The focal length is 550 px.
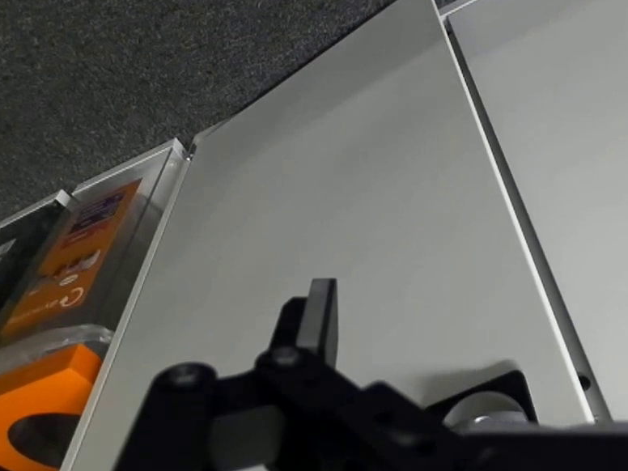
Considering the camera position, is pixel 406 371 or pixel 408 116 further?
pixel 408 116

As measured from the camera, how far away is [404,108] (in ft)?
2.61

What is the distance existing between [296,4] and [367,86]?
34.1cm

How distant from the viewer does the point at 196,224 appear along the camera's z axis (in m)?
1.01

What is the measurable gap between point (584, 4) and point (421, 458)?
969mm

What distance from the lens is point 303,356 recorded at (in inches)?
4.64

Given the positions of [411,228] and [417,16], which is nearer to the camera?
[411,228]

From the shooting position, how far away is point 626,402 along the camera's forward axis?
41.2 cm

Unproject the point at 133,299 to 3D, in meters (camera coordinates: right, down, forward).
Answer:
(-0.296, 0.105, 0.961)

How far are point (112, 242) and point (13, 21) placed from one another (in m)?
0.53

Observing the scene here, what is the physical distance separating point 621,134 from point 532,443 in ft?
2.08

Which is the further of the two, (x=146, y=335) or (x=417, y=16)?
(x=417, y=16)

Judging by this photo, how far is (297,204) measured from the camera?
813 mm

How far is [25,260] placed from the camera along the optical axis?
1301 millimetres

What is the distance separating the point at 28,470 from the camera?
1072 mm

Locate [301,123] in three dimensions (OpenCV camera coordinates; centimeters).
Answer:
(-2.0, -20.4, 101.4)

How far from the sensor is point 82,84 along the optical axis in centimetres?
131.9
